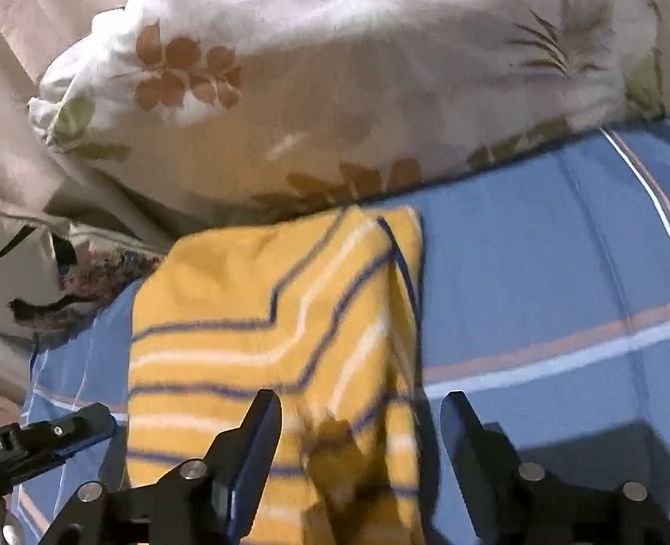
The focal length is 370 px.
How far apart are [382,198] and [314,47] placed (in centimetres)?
13.9

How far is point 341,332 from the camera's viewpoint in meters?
0.177

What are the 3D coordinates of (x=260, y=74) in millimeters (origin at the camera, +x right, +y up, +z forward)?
(-43, 112, 185)

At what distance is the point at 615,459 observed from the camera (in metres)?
0.112

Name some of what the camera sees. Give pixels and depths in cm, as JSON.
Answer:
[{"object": "big floral pillow", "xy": [341, 68], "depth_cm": 18.0}]

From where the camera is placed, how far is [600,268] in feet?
0.538

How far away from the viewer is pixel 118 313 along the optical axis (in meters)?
0.421

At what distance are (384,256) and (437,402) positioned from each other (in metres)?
0.081

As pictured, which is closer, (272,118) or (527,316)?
(527,316)

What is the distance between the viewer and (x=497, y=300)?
19.2 centimetres

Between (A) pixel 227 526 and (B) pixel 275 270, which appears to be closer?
(A) pixel 227 526

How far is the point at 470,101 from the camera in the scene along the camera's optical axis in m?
0.199

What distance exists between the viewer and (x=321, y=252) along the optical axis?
0.215 metres

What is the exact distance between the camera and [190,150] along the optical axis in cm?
24.4

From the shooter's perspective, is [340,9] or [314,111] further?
[314,111]

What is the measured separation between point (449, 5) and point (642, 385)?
0.203 m

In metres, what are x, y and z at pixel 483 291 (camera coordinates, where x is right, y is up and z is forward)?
(0.085, -0.010, 0.200)

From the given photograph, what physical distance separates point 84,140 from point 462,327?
1.000 feet
